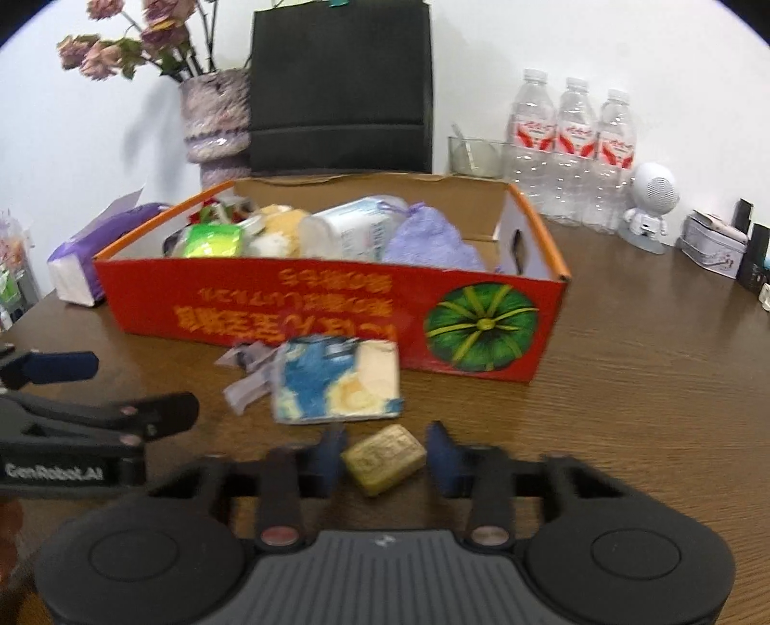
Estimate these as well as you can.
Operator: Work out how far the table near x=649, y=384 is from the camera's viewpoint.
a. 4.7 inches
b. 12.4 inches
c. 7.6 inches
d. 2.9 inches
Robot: c
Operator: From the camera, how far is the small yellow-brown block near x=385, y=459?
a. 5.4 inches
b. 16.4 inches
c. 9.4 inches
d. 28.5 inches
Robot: a
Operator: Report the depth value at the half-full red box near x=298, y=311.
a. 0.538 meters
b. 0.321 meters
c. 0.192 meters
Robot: c
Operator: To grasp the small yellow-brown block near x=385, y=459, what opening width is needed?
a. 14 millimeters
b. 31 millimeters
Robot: b
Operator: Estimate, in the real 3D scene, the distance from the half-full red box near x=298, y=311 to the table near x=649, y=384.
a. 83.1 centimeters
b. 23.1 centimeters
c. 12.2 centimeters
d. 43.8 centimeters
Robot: b
